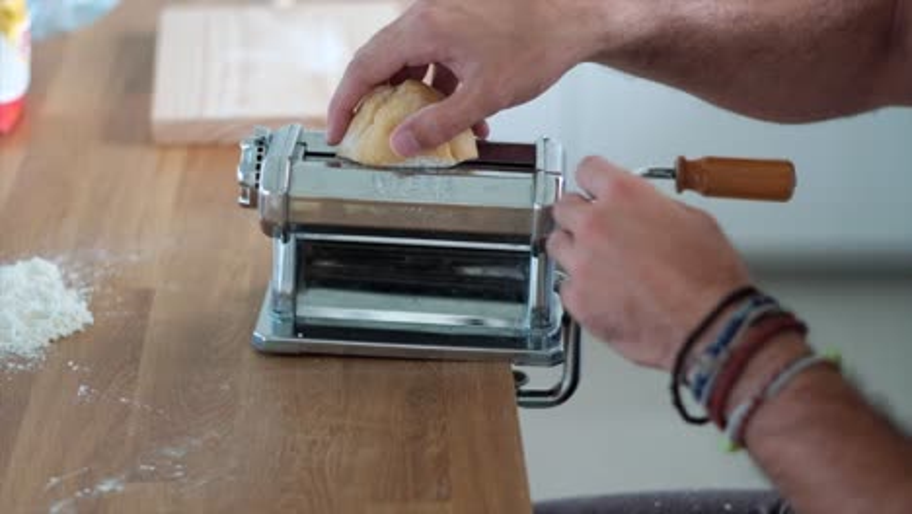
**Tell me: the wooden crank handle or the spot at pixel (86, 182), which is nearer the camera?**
the wooden crank handle

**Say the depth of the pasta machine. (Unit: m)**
1.48 meters

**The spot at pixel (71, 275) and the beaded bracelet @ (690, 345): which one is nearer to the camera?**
the beaded bracelet @ (690, 345)

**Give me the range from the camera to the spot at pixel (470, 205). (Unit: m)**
1.42 meters

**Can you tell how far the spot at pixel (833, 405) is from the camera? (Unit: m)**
1.26 meters

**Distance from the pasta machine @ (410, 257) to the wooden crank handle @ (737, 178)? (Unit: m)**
0.21 meters

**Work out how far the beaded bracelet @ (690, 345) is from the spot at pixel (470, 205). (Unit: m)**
0.19 meters

